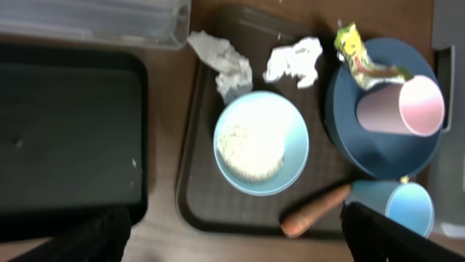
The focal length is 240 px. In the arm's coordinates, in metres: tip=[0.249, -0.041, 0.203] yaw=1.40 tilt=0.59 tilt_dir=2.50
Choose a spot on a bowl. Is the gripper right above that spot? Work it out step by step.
Bowl: at (260, 110)
Where the gripper would land: (183, 168)
Gap right in the image ≈ 0.090 m
Gap up in the image ≈ 0.073 m
Image right, in the arm's axes = (cos(yaw), sin(yaw)) = (cos(1.40), sin(1.40)) = (0.170, 0.985)
Image up, in the arm's axes = (-sin(yaw), cos(yaw)) = (-0.985, 0.170)
Move = gap right × image right + gap up × image up = 0.090 × (0.170, 0.985) + 0.073 × (-0.985, 0.170) = (-0.057, 0.101) m
Goal = tip + move = (0.249, -0.041) + (-0.057, 0.101) = (0.192, 0.060) m
Distance to move = √((-0.057)² + 0.101²) = 0.116 m
Lined up (within 0.02 m)? 0.116 ≥ 0.02, so no
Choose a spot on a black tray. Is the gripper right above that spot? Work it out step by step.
Black tray: at (73, 90)
Where the gripper would land: (183, 168)
Gap right in the image ≈ -0.126 m
Gap up in the image ≈ 0.089 m
Image right, in the arm's axes = (cos(yaw), sin(yaw)) = (cos(1.40), sin(1.40)) = (0.170, 0.985)
Image up, in the arm's axes = (-sin(yaw), cos(yaw)) = (-0.985, 0.170)
Move = gap right × image right + gap up × image up = -0.126 × (0.170, 0.985) + 0.089 × (-0.985, 0.170) = (-0.109, -0.109) m
Goal = tip + move = (0.249, -0.041) + (-0.109, -0.109) = (0.140, -0.150) m
Distance to move = √((-0.109)² + (-0.109)²) = 0.154 m
Lined up (within 0.02 m)? 0.154 ≥ 0.02, so no
